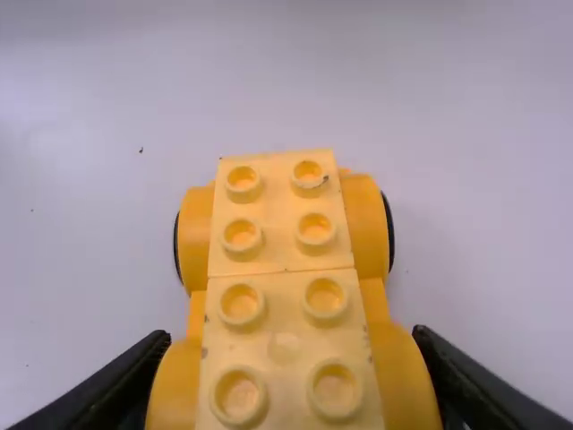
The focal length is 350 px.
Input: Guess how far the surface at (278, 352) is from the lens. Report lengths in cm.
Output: 6.5 cm
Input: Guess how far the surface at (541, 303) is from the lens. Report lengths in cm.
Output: 10.6 cm
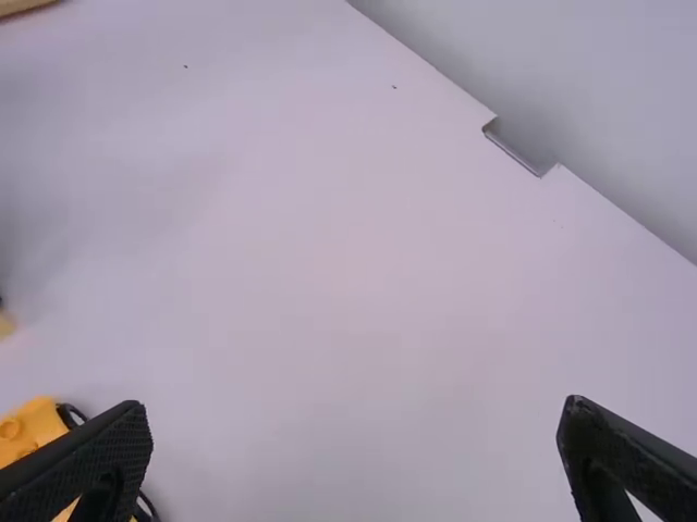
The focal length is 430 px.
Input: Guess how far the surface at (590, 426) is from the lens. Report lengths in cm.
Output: 8.2 cm
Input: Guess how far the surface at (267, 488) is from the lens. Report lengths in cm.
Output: 21.5 cm
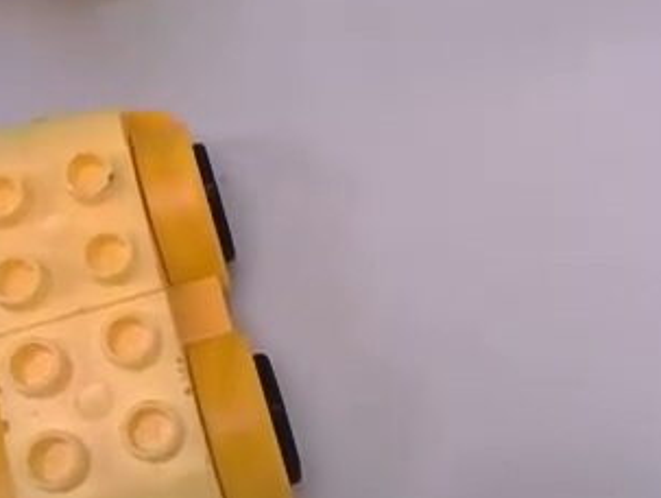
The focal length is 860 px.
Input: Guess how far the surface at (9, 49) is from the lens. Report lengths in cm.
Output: 21.2 cm
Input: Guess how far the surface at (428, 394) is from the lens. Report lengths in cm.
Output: 18.8 cm
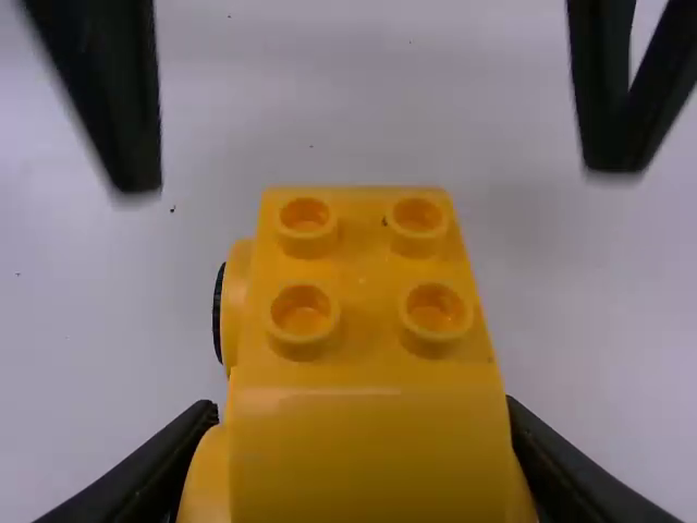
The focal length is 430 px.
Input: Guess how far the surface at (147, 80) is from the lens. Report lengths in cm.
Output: 7.9 cm
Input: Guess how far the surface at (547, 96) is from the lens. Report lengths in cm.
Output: 20.9 cm
